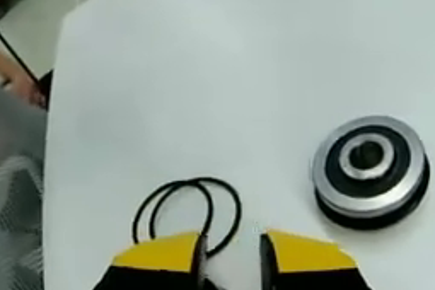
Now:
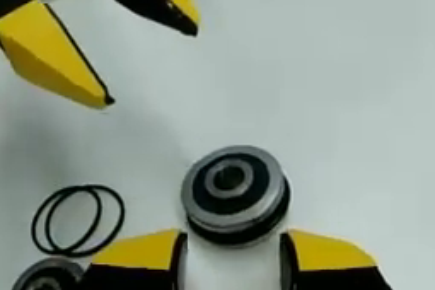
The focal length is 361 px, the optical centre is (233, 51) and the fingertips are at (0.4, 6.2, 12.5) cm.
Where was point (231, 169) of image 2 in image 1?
[368, 145]
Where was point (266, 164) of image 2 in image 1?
[406, 138]
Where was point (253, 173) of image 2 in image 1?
[392, 149]
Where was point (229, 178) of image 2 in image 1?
[367, 155]
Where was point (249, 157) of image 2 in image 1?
[387, 130]
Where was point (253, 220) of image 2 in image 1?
[395, 203]
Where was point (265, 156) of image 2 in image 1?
[402, 128]
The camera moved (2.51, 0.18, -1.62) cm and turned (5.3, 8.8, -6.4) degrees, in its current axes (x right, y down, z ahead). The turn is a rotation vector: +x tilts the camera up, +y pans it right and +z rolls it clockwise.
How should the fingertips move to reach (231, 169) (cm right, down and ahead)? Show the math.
Match in image 1: (368, 145)
Lens distortion: too large to triangulate
Estimated depth ≈ 14.1 cm
Right of the camera ≈ -0.1 cm
Down from the camera ≈ 4.8 cm
From the fingertips = (right, down, depth) - fingertips = (-0.1, 4.8, 14.1) - (0.4, 6.2, 12.5) = (-0.5, -1.4, 1.6) cm
Between the fingers? no
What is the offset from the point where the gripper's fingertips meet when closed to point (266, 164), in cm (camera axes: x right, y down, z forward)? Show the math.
Match in image 1: (406, 138)
Lens distortion: too large to triangulate
Estimated depth ≈ 14.0 cm
Right of the camera = (x - centre x) * depth / focal length = (266 - 233) * 14.0 / 361 = 1.3 cm
Down from the camera = (y - centre y) * depth / focal length = (164 - 51) * 14.0 / 361 = 4.4 cm
From the fingertips = (right, down, depth) - fingertips = (1.3, 4.4, 14.0) - (0.4, 6.2, 12.5) = (0.9, -1.8, 1.5) cm
Between the fingers? maybe
